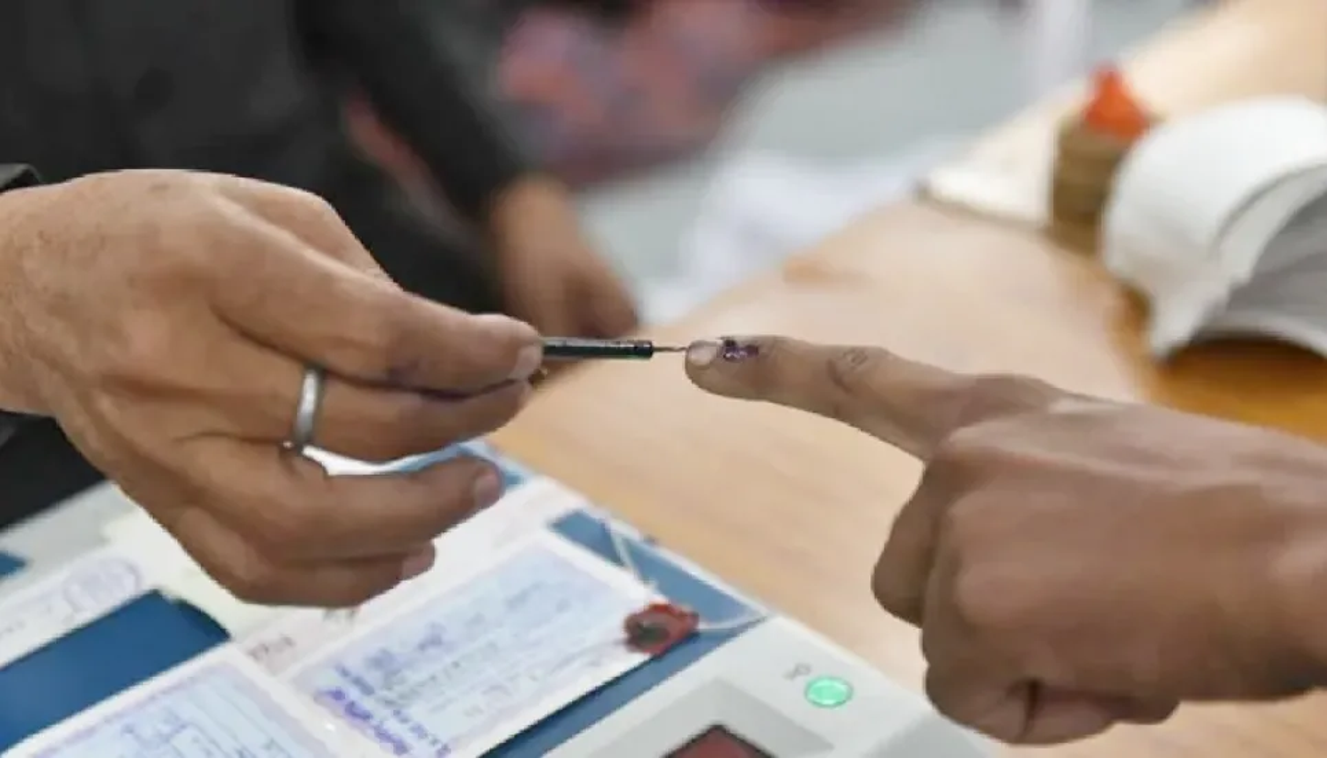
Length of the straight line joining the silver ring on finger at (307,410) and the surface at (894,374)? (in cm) approx 14.3 cm
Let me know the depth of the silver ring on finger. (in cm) About 57.8 cm.
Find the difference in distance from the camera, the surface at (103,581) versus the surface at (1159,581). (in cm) 14.8 cm, approximately.
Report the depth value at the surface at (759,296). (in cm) It's roughly 82.4 cm from the lens.
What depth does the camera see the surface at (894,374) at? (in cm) About 61.0 cm.
